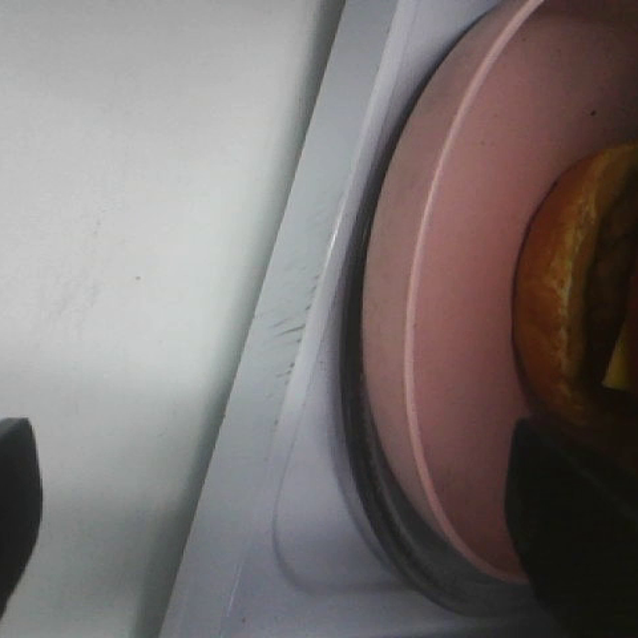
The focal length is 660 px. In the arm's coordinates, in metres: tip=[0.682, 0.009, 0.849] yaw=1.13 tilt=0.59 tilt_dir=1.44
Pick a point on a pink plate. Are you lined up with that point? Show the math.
Pink plate: pixel (553, 80)
Going straight down, the gripper lands at: (85, 335)
Error right in the image ≈ 0.162 m
Error up in the image ≈ 0.084 m
Image right, in the arm's axes = (cos(yaw), sin(yaw)) = (cos(1.13), sin(1.13)) = (0.427, 0.904)
Image up, in the arm's axes = (-sin(yaw), cos(yaw)) = (-0.904, 0.427)
Move = error right · image right + error up · image up = 0.162 · (0.427, 0.904) + 0.084 · (-0.904, 0.427) = (-0.007, 0.182) m
New position = tip + move = (0.682, 0.009) + (-0.007, 0.182) = (0.675, 0.191) m
Length of the move = √((-0.007)² + 0.182²) = 0.182 m
Lined up (within 0.02 m)? 0.182 ≥ 0.02, so no
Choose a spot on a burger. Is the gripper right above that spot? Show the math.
Burger: pixel (606, 293)
Going straight down, the gripper lands at: (85, 335)
Error right in the image ≈ 0.151 m
Error up in the image ≈ 0.013 m
Image right, in the arm's axes = (cos(yaw), sin(yaw)) = (cos(1.13), sin(1.13)) = (0.427, 0.904)
Image up, in the arm's axes = (-sin(yaw), cos(yaw)) = (-0.904, 0.427)
Move = error right · image right + error up · image up = 0.151 · (0.427, 0.904) + 0.013 · (-0.904, 0.427) = (0.053, 0.142) m
New position = tip + move = (0.682, 0.009) + (0.053, 0.142) = (0.735, 0.151) m
Length of the move = √(0.053² + 0.142²) = 0.152 m
Lined up (within 0.02 m)? 0.152 ≥ 0.02, so no
